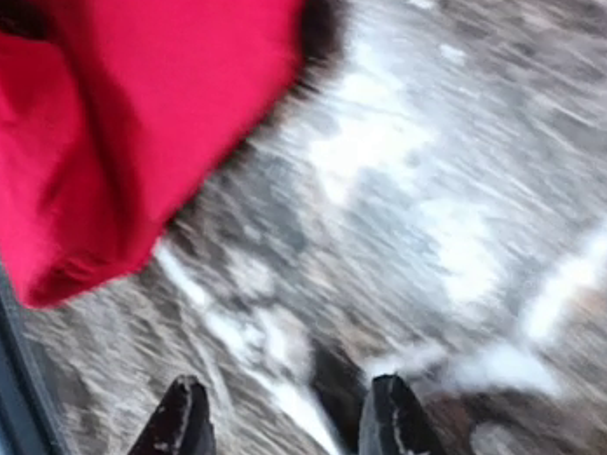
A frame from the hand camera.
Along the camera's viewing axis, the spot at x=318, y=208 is 9.7 cm out.
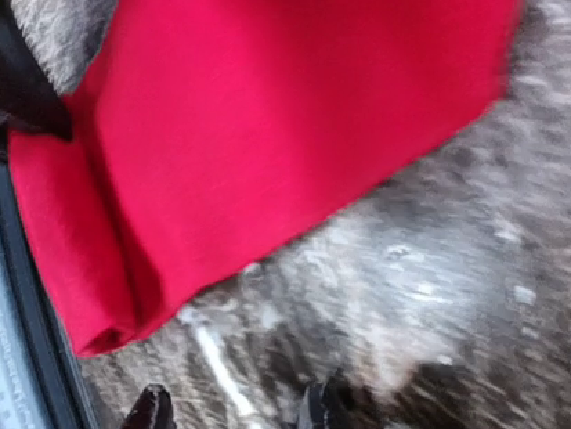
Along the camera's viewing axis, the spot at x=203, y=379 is 11.1 cm out.
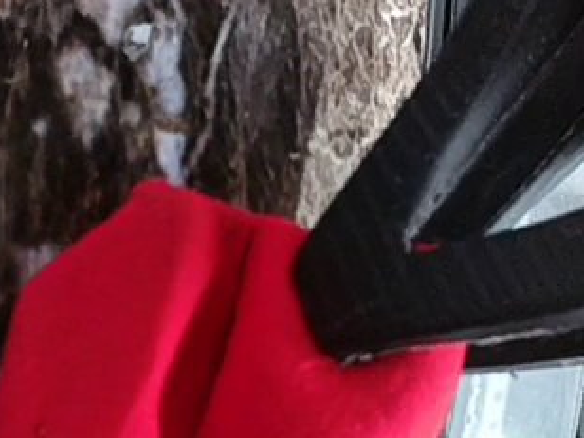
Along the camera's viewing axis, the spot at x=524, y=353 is 8.2 cm out.
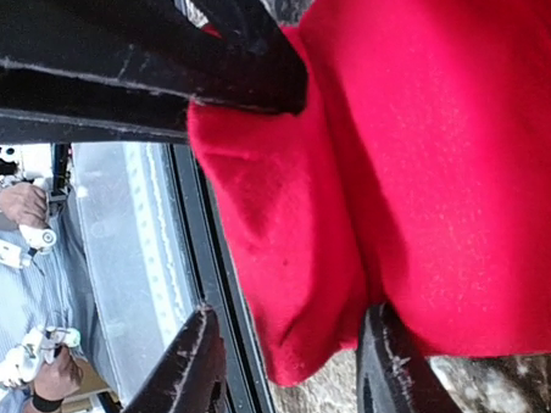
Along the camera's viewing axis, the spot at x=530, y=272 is 5.4 cm out.
